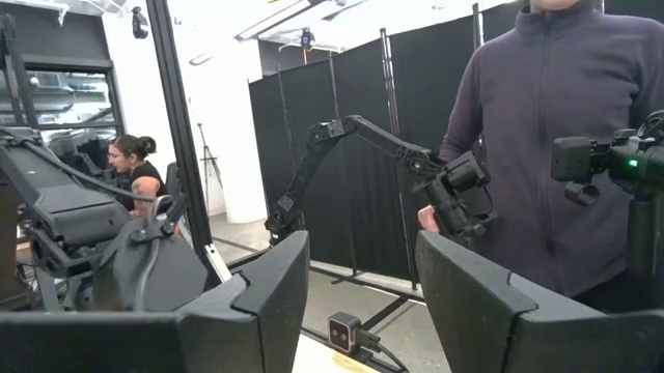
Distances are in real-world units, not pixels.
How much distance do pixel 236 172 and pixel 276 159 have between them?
103.4 centimetres

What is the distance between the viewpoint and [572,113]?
56.4cm

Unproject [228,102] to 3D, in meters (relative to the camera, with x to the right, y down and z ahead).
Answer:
(-1.135, -0.938, 3.603)

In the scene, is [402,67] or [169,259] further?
[402,67]

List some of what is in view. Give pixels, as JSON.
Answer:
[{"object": "person", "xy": [581, 130]}]

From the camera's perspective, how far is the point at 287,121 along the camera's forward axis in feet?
8.656

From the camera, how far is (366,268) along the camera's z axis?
8.050 ft

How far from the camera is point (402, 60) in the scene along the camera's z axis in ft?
6.282

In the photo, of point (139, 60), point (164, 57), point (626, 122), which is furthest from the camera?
point (139, 60)

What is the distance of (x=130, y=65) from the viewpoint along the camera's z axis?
354.3cm

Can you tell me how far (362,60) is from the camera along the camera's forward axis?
6.875ft

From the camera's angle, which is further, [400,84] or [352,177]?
[352,177]

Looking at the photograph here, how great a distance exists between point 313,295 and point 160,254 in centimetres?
220.2

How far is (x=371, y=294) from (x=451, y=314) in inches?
91.84

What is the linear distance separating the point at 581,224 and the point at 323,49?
142.27 inches

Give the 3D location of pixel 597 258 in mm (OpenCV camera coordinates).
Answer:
(463, 122, 586)

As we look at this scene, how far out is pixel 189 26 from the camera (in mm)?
3508

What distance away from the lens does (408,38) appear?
6.141 ft
